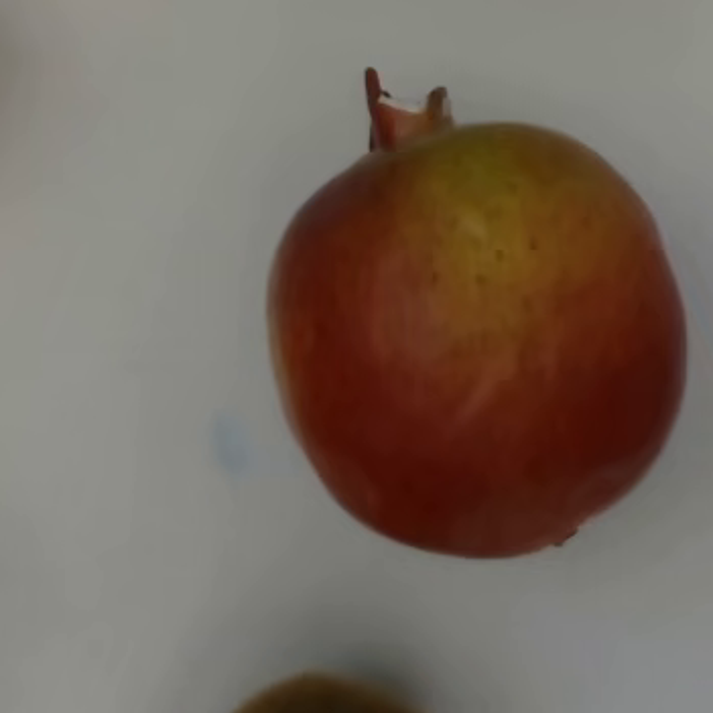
**Question:** If the image were mirrored left to right before planning, on which side, left or right, would the round red pomegranate near (480,323) appear?
**Answer:** left

**Question:** Panning which way, left or right, would be a mistake if you want the round red pomegranate near (480,323) centred in the shot?
**Answer:** left

